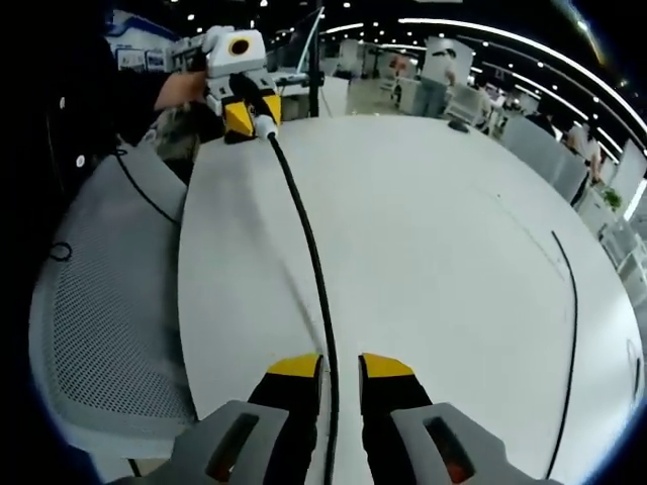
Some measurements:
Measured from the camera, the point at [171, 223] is 269 millimeters away.
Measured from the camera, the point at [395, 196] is 320 millimeters away.
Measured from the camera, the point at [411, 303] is 204 millimeters away.
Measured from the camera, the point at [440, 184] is 349 millimeters away.
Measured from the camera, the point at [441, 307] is 198 millimeters away.
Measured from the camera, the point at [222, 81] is 184 millimeters away.
